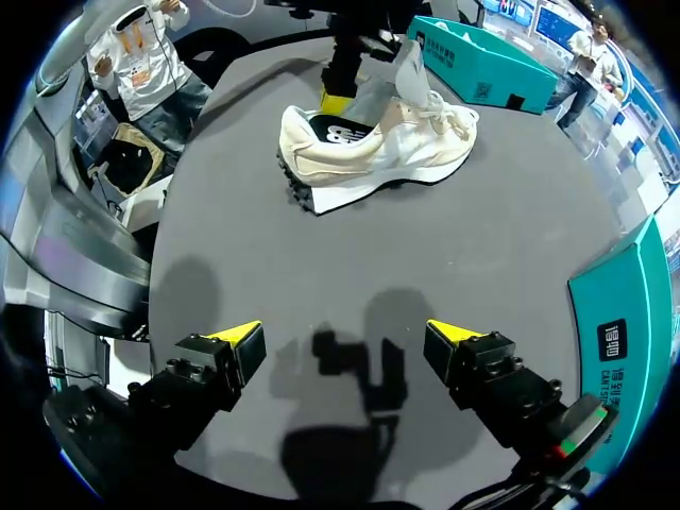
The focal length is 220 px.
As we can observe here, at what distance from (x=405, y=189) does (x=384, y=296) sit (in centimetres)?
14.0

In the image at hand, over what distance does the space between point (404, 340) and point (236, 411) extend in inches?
8.02

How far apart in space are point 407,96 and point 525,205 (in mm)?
241

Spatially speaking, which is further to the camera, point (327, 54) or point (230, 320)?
point (327, 54)

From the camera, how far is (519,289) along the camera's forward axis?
0.694 ft

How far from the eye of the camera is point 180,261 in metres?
0.256

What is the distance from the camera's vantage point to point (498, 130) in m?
0.326

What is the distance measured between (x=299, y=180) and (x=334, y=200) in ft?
0.154

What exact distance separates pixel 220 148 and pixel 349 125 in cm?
26.2

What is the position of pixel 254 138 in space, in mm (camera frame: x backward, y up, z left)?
(-342, 186, 159)

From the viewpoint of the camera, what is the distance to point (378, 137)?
20.1cm

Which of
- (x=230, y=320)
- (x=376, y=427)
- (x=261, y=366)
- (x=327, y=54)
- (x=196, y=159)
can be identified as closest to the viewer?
(x=376, y=427)

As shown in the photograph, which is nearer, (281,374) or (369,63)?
(281,374)

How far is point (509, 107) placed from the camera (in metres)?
0.358

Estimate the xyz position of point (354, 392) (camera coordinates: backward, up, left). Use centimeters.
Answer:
(-18.7, -14.5, -0.9)

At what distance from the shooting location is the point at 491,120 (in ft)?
1.109

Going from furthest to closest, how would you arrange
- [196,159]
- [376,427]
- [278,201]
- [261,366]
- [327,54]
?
[327,54], [196,159], [278,201], [261,366], [376,427]

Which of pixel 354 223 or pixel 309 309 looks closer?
pixel 309 309

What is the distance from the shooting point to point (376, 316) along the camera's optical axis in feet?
0.714

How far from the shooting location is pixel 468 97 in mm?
348

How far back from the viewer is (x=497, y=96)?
12.96 inches

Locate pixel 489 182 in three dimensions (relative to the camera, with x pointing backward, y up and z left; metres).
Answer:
(-0.275, 0.093, -0.213)

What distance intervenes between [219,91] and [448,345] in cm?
73.8
